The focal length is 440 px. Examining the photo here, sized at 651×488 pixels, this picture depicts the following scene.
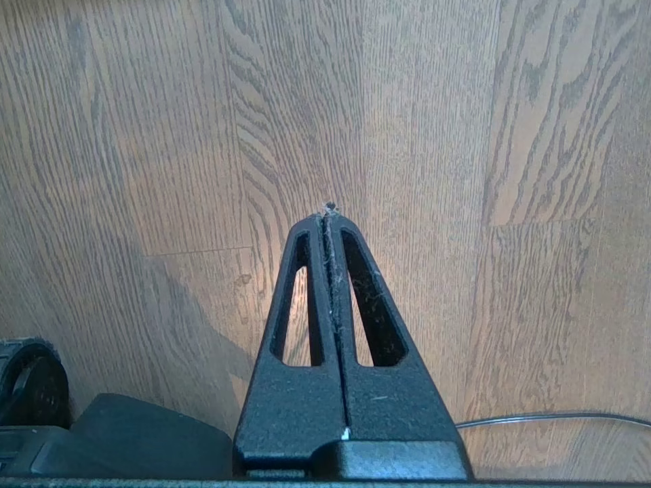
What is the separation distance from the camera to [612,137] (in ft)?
1.484

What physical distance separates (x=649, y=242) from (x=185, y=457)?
547 mm

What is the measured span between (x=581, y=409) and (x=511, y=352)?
143 millimetres

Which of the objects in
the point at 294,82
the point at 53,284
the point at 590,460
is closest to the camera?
the point at 294,82

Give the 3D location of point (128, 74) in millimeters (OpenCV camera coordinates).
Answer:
(-184, -158, 392)

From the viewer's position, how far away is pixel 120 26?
0.376 m

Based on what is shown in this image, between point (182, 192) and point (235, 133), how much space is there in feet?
0.270

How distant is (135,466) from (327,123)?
356mm

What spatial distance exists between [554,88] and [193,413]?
0.546 metres

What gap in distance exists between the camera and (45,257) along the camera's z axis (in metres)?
0.456

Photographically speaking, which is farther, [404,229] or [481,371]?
[481,371]

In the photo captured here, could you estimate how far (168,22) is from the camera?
0.379m

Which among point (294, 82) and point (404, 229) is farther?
point (404, 229)

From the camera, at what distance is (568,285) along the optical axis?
0.510 m

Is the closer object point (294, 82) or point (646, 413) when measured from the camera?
point (294, 82)

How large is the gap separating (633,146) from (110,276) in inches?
22.07

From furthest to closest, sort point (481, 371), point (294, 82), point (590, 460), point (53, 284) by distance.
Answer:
point (590, 460), point (481, 371), point (53, 284), point (294, 82)

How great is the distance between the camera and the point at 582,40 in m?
0.415

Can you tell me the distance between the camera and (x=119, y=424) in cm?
43.7

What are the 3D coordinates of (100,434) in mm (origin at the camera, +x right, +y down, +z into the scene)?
(-226, 190, 415)

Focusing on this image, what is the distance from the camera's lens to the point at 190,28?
0.382 m

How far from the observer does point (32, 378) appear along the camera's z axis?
434 millimetres

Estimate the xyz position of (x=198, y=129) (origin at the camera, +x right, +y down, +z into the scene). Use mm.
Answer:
(-124, -111, 417)
